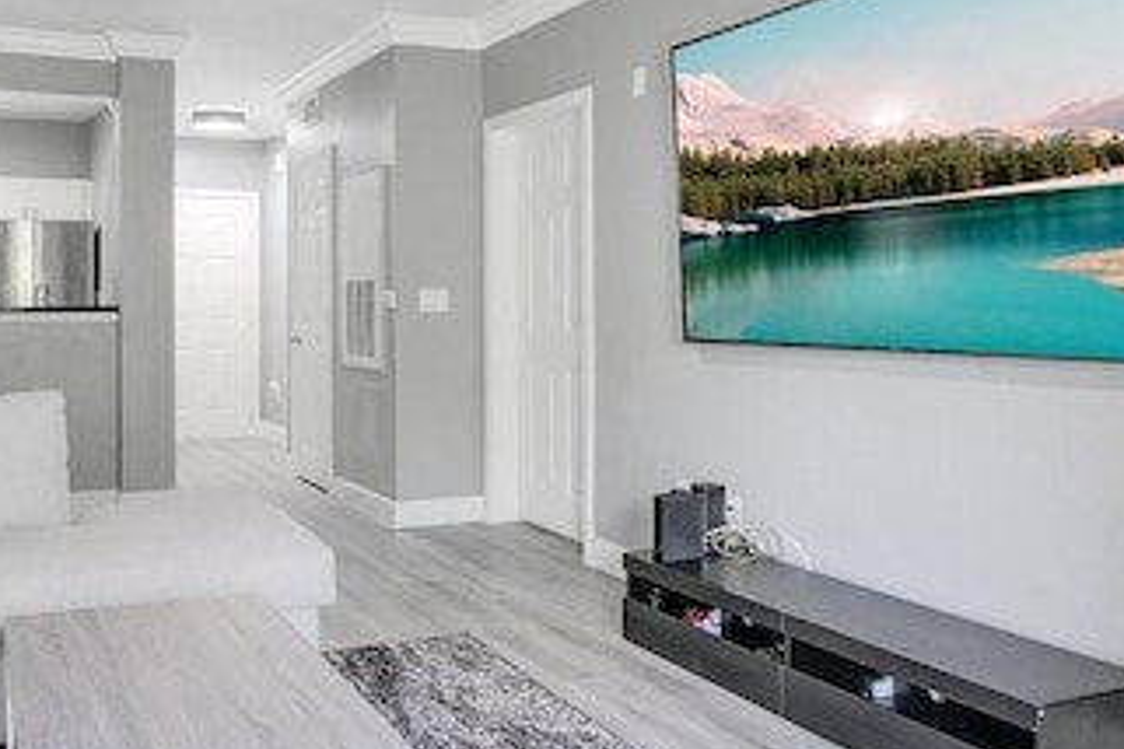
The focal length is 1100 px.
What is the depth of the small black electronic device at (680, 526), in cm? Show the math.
Edges: (680, 488), (680, 563)
True size: about 25.4 cm
Apparent size = 563 - 488 = 75 px
Distance = focal length * true size / apparent size = 1100 * 25.4 / 75 = 372.5 cm
